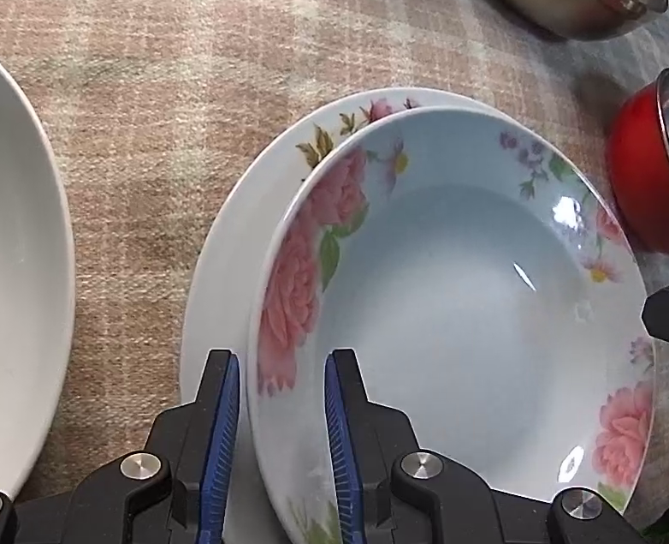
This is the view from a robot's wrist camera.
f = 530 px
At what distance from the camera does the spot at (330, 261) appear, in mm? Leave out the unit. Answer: 154
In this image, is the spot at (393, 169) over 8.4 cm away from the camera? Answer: Yes
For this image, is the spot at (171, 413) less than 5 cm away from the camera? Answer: No
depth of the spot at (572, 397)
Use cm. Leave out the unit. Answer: 19.8
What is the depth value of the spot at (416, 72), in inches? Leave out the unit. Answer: 8.9
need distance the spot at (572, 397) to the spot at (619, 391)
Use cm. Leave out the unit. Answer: 2.2
